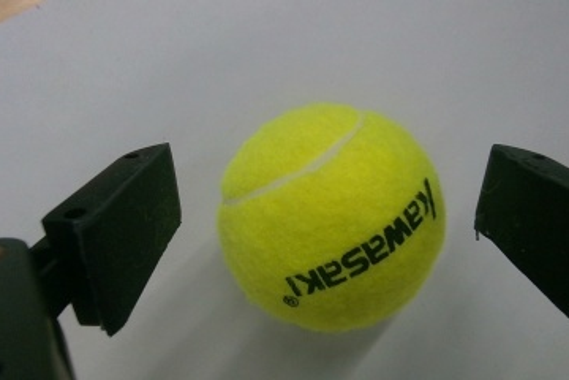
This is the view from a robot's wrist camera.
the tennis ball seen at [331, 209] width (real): 5.6 centimetres.
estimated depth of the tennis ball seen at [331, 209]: 7.3 centimetres.
